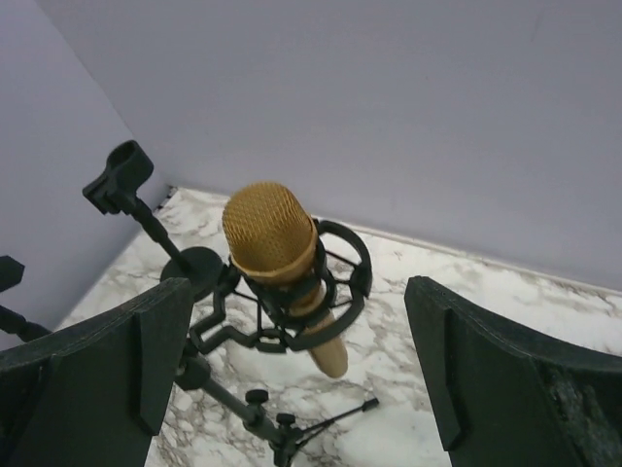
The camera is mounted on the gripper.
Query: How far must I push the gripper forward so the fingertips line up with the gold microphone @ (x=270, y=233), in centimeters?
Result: approximately 4.1 cm
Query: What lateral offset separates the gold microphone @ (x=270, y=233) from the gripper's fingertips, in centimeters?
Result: 1.5 cm left
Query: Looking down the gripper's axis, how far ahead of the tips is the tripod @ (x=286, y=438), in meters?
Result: approximately 0.012 m
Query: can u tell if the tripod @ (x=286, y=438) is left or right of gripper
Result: left
